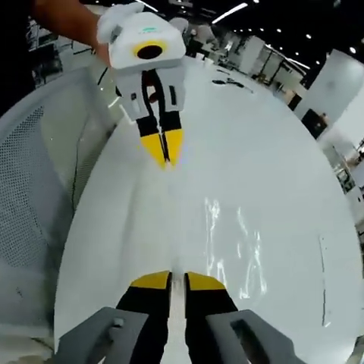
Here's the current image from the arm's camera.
1. The bag at pixel x=236, y=242 is how far from the camera? Answer in cm.
24.4 centimetres
2. Depth reading at the table at pixel x=274, y=152? Answer in cm.
46.8 centimetres
3. depth from camera for the spot at x=239, y=142
Answer in cm.
42.3 centimetres
4. Estimate the camera's range to the spot at x=245, y=253. Answer in cm.
23.7 centimetres
